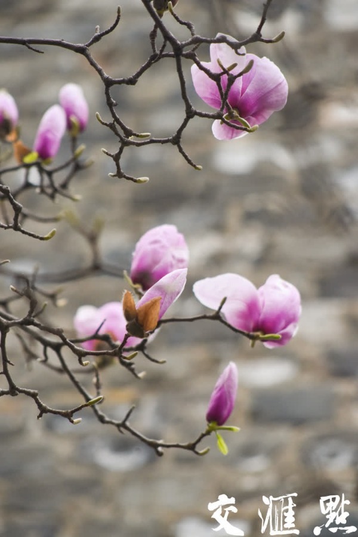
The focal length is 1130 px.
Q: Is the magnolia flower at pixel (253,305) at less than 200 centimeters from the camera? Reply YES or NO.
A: YES
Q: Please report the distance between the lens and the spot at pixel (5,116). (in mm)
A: 1042
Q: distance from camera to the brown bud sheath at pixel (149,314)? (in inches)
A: 31.7
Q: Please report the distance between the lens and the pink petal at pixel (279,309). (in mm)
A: 876
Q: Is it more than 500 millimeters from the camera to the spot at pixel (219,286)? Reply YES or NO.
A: YES
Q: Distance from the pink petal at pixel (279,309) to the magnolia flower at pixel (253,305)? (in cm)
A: 2.1
